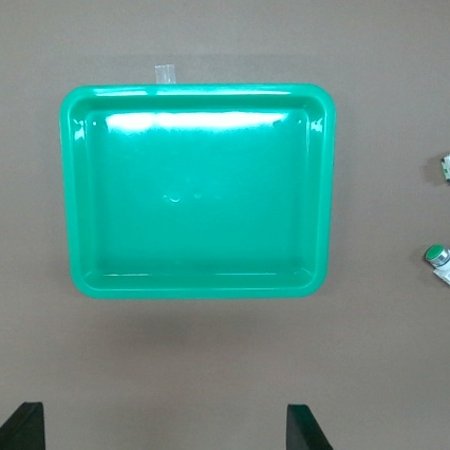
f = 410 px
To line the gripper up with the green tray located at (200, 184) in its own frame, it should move 0.8 inches right and 4.9 inches up.
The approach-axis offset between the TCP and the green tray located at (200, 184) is 15.1 inches.
